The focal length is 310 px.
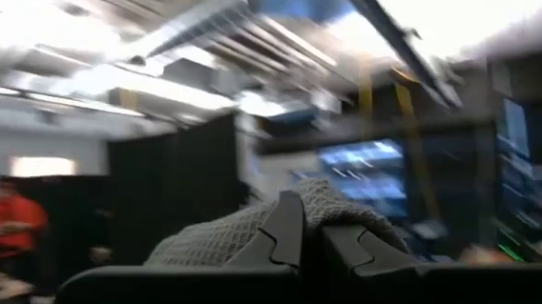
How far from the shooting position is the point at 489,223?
11.122ft

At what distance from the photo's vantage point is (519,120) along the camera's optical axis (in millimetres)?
3404

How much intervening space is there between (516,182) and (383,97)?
71.46 inches

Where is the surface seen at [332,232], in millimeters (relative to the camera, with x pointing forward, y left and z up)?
(73, -15, -19)

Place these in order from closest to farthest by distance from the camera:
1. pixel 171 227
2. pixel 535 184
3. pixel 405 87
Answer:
pixel 171 227 < pixel 535 184 < pixel 405 87

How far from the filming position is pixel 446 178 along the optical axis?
371.8 centimetres

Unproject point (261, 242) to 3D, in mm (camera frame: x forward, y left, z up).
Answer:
(68, 2, -20)

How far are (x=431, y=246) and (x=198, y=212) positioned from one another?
3376mm

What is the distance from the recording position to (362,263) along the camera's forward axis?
5.9 cm

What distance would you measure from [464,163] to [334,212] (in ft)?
13.85

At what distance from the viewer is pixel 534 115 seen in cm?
333.9

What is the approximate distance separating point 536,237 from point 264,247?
424.0cm

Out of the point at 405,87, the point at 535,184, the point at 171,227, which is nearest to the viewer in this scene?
the point at 171,227

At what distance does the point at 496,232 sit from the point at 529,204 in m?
0.43

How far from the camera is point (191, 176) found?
51.28 inches

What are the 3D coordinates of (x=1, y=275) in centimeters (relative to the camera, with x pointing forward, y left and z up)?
(238.7, 210.3, -96.8)

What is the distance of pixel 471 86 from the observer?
366.2 centimetres

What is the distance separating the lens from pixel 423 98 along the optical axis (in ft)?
12.96

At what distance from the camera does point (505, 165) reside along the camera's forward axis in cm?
342.2

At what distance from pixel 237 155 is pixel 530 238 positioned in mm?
3613

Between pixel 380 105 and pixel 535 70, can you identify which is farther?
pixel 380 105

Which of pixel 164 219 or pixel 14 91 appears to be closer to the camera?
pixel 164 219

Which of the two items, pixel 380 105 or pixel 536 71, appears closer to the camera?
pixel 536 71
